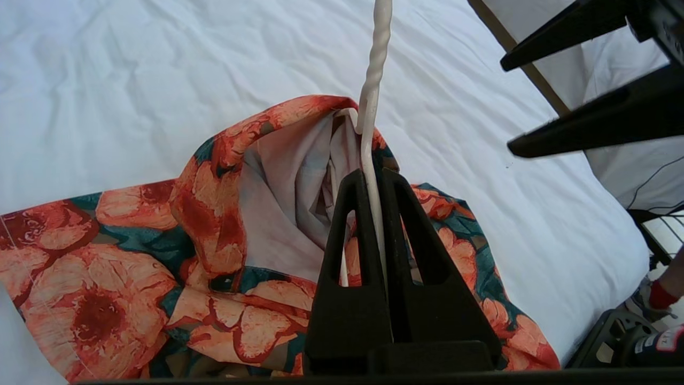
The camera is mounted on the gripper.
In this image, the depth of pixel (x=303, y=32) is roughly 19.9 inches.
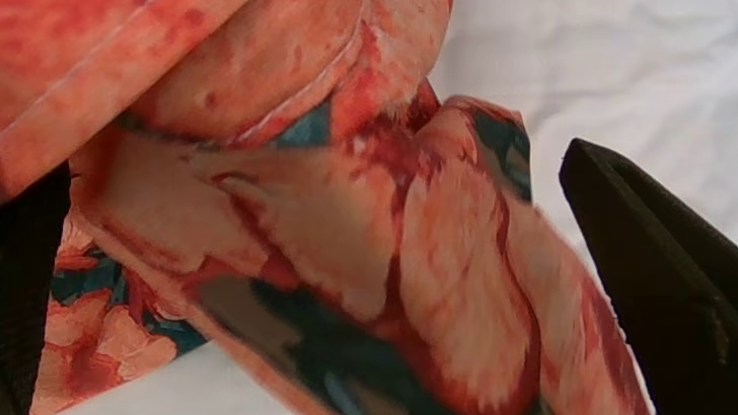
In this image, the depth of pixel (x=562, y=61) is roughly 17.3 inches.
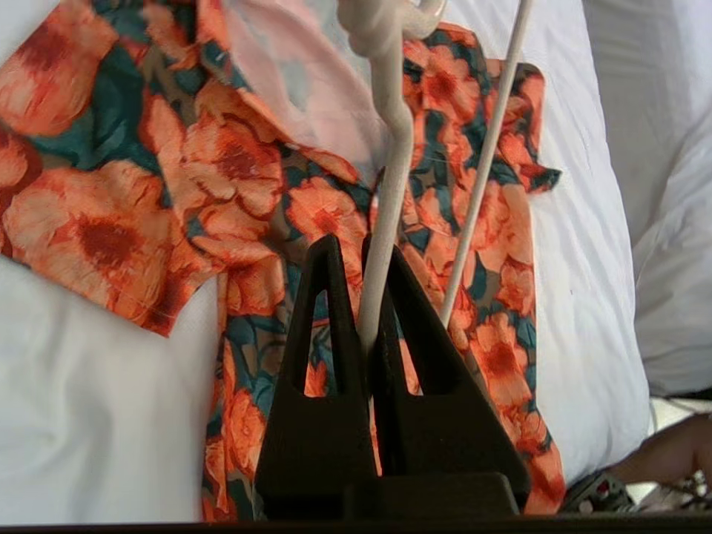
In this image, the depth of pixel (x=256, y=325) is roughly 14.1 inches.
